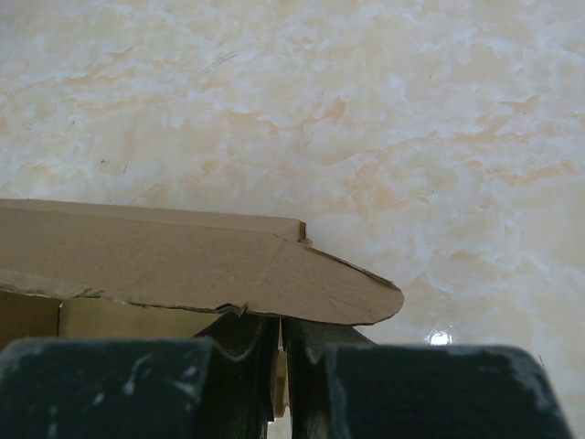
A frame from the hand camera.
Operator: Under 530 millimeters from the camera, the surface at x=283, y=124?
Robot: yes
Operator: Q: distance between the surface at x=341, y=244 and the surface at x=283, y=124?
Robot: Straight line: 109 millimeters.
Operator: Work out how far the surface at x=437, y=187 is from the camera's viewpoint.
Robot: I'd estimate 258 millimeters.
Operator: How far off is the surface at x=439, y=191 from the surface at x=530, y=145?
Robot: They're about 76 millimeters apart.
